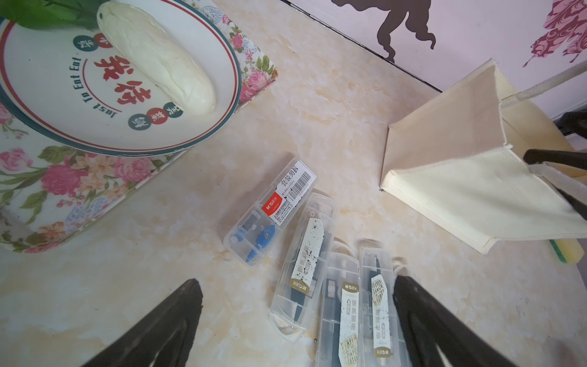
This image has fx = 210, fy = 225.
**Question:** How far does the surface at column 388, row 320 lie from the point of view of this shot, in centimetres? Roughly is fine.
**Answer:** roughly 23cm

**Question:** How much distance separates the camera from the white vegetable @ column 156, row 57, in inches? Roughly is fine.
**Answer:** roughly 7in

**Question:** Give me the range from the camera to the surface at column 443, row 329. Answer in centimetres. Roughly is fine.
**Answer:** roughly 6cm

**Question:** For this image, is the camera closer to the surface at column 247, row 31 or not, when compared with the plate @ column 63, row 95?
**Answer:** no

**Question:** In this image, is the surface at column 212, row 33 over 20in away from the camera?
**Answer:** no

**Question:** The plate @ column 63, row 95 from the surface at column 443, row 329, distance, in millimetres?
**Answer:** roughly 300mm

